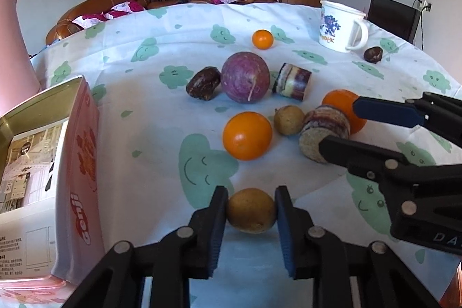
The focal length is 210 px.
Judging sizes from this photo as if everything were the same distance away, would you underestimate or overestimate the size of the small brown fruit at (250, 209) relative to the purple round fruit at (244, 75)?
1: overestimate
2: underestimate
1
If the small brown fruit at (250, 209) and the purple round fruit at (244, 75) swapped places, would the small brown fruit at (250, 209) look smaller to the camera afterward?
1: yes
2: no
1
If you spun the picture half a turn, which of the small brown fruit at (250, 209) or the purple round fruit at (244, 75) would sit higher in the frame?
1: the purple round fruit
2: the small brown fruit
2
